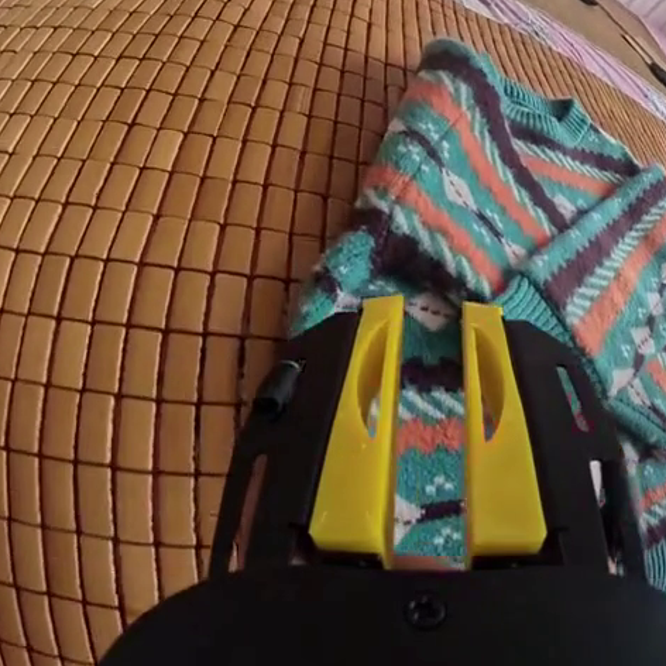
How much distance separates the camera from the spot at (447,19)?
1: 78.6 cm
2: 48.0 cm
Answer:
2
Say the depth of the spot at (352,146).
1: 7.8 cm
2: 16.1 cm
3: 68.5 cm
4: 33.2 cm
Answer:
4
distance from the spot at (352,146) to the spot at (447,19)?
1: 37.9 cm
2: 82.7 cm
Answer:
1
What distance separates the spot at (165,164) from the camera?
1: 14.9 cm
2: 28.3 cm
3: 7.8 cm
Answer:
2
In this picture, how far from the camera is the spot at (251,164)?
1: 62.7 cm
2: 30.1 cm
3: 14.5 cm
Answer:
2
